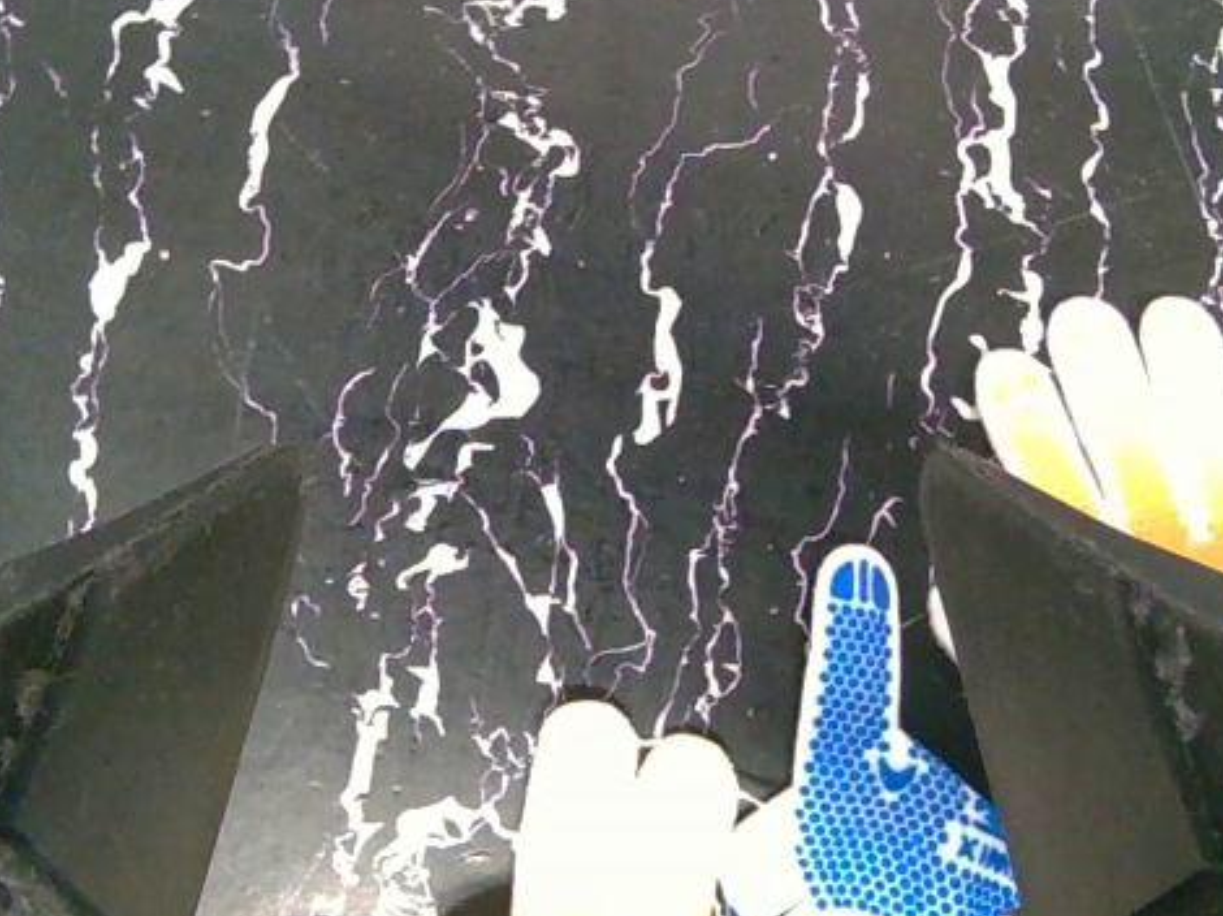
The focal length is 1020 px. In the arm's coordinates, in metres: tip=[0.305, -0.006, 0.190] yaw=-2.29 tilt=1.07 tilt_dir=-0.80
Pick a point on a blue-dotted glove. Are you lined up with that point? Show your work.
Blue-dotted glove: at (880, 839)
Going straight down, the gripper lands at: (538, 512)
Gap right in the image ~ 0.103 m
Gap up in the image ~ -0.096 m
Image right, in the arm's axes = (cos(yaw), sin(yaw)) = (cos(-2.29), sin(-2.29)) = (-0.659, -0.752)
Image up, in the arm's axes = (-sin(yaw), cos(yaw)) = (0.752, -0.659)
Move = gap right * image right + gap up * image up = 0.103 * (-0.659, -0.752) + (-0.096) * (0.752, -0.659) = (-0.140, -0.014) m
Target = tip + move = (0.305, -0.006) + (-0.140, -0.014) = (0.165, -0.020) m
Distance to move = sqrt((-0.140)**2 + (-0.014)**2) = 0.141 m
Lined up (within 0.02 m)? 0.141 >= 0.02, so no
